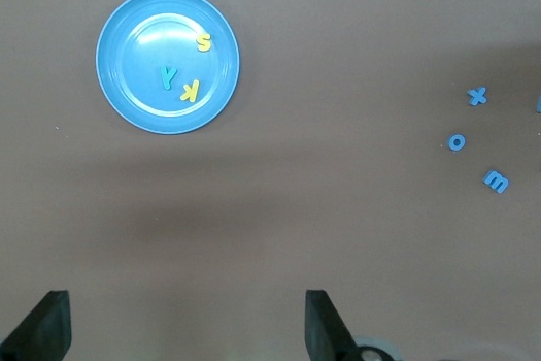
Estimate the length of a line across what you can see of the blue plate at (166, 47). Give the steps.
Real size ≈ 19.7 cm
Edges: (96, 61), (238, 61)
Size in the image = 238 - 96 = 142 px
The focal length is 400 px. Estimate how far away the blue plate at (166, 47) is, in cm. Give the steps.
Distance = focal length * real size / size in the image = 400 * 19.7 / 142 = 55.5 cm
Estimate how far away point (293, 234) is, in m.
0.638
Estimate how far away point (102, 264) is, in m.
0.637
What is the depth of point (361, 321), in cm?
67.6
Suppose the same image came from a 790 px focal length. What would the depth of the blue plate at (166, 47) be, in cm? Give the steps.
Distance = focal length * real size / size in the image = 790 * 19.7 / 142 = 109.6 cm
